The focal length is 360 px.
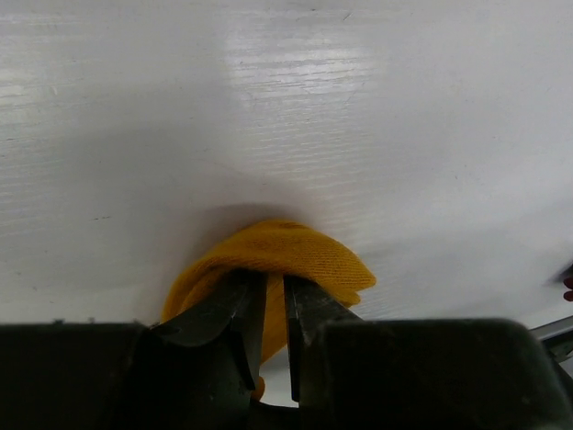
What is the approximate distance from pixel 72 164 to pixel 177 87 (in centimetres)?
3.7

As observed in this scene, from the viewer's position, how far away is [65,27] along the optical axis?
0.264 feet

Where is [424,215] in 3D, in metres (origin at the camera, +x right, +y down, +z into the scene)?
(0.066, 0.000, 0.170)

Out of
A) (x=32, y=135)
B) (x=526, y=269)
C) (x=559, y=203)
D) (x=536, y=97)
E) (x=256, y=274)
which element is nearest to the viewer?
(x=32, y=135)

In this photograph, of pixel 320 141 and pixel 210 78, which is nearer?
pixel 210 78

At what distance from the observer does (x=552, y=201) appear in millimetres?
201

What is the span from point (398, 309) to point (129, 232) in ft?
0.558

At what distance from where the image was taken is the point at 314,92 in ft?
0.363

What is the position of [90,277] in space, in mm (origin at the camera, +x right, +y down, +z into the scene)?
(-71, 22, 128)

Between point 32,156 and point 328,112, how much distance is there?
86mm

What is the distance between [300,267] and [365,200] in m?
0.046

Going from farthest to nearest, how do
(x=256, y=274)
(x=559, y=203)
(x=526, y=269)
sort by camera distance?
(x=526, y=269)
(x=559, y=203)
(x=256, y=274)

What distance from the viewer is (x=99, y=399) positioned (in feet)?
0.100

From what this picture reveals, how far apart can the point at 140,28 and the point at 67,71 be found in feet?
0.067

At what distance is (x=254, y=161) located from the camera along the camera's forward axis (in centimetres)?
11.9

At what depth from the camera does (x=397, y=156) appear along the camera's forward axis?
0.139 metres

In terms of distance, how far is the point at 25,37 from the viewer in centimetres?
7.9

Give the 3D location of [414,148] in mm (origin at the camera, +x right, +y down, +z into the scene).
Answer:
(50, -26, 140)

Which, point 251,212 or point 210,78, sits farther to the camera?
point 251,212

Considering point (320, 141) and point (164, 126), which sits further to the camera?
point (320, 141)

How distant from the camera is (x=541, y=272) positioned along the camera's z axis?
0.264 metres

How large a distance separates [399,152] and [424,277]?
100 mm

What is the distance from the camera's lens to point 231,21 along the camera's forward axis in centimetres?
9.0
